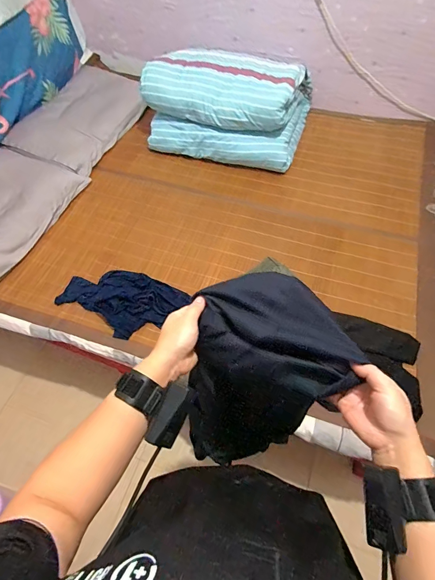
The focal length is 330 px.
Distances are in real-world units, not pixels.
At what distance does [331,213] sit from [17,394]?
1.480 meters

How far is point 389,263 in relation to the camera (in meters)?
1.191

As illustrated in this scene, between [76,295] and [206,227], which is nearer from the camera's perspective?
[76,295]

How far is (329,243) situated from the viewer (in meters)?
1.229

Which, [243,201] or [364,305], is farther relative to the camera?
[243,201]

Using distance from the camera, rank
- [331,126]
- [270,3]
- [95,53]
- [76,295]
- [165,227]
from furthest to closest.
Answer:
1. [95,53]
2. [331,126]
3. [270,3]
4. [165,227]
5. [76,295]

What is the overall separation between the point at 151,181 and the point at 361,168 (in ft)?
3.042

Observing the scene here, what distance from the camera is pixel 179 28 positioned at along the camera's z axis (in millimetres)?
1552

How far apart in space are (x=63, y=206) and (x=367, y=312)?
3.997 ft

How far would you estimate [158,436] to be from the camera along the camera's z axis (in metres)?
0.357

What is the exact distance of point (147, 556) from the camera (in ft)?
0.657

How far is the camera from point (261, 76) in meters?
1.279

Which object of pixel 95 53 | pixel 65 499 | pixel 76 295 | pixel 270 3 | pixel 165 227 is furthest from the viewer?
pixel 95 53

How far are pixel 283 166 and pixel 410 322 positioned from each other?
0.799m

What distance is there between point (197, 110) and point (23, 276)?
93.4 centimetres

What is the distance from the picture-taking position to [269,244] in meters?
1.242

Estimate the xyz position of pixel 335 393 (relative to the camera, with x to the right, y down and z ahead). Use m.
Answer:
(0.147, 0.129, 0.409)

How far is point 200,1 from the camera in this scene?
4.686ft

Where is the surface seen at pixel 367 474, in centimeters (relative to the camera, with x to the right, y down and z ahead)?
(15.0, 18.4, 32.8)

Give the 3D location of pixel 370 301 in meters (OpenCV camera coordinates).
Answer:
(0.519, 0.040, 1.118)

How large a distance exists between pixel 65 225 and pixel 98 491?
1152 mm

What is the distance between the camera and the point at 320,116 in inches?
65.16
